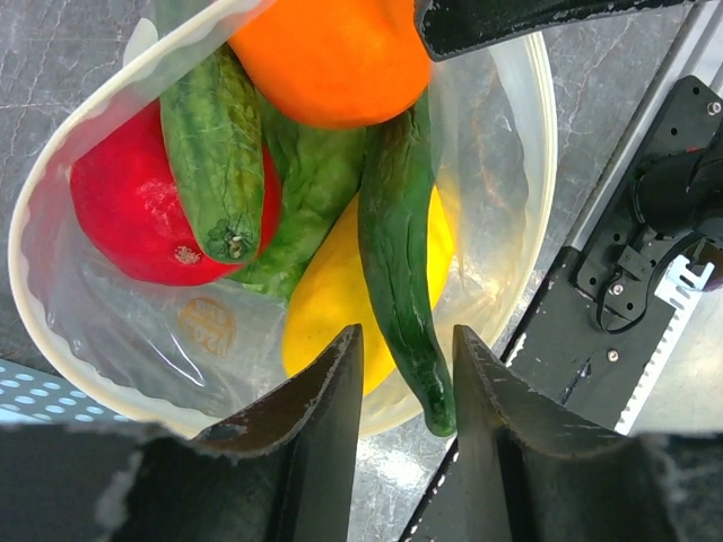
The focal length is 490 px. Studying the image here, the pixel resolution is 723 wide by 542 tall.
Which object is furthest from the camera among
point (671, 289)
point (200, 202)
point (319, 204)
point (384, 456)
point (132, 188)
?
point (671, 289)

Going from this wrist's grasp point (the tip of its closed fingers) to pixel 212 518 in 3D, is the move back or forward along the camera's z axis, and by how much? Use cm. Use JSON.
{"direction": "back", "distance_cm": 10.4}

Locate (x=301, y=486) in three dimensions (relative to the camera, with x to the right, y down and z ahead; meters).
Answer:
(-0.007, 0.027, 0.062)

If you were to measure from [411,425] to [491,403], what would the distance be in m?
0.291

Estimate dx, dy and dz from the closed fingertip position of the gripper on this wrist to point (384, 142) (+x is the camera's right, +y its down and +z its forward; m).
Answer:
(-0.006, -0.062, 0.015)

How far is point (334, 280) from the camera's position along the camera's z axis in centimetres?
18.1

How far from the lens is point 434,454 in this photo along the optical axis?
0.363 meters

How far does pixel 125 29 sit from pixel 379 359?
0.280 m

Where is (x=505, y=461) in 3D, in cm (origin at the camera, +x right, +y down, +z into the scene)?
(1.9, 2.4, 6.1)

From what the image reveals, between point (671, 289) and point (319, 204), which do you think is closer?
point (319, 204)

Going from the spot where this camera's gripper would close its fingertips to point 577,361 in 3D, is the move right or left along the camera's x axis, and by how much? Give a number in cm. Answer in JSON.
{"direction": "right", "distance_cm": 15.8}

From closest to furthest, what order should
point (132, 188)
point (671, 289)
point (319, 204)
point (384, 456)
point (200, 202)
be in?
point (200, 202)
point (132, 188)
point (319, 204)
point (384, 456)
point (671, 289)

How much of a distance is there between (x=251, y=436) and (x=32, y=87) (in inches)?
13.15

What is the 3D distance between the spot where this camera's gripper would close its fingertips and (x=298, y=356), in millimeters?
54

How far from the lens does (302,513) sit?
6.4 cm

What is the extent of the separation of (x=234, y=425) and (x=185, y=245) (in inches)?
3.91

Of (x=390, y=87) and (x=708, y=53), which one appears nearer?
(x=390, y=87)

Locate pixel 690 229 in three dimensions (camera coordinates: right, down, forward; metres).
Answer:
(0.239, -0.030, 0.329)

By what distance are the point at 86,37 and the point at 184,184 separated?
0.250 m

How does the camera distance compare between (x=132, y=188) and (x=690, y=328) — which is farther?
(x=690, y=328)

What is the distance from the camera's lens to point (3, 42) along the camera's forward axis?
314mm

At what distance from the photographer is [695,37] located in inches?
14.78

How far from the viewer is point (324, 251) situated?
193 mm

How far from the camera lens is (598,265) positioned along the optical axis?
1.200 feet

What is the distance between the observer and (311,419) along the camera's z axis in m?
0.079

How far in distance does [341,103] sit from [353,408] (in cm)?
8.8

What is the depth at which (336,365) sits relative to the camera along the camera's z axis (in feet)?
0.351
